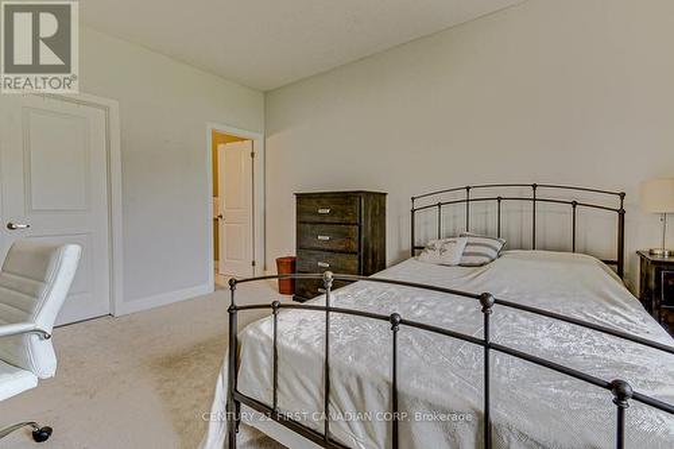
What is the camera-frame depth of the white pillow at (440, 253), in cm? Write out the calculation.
Edge pixels: (419, 254), (462, 256)
True size parallel to the image plane ≈ 33.2 cm
Size in pixels = sqrt((462 - 419)^2 + (256 - 254)^2) = 43 px
Focal length ≈ 350 px
Depth = focal length * true size / size in pixels = 350 * 33.2 / 43 = 270.2 cm
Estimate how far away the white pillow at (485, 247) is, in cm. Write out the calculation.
Edge pixels: (460, 265), (504, 241)
True size parallel to the image plane ≈ 37.8 cm
Size in pixels = sqrt((504 - 460)^2 + (265 - 241)^2) = 50 px
Depth = focal length * true size / size in pixels = 350 * 37.8 / 50 = 264.6 cm
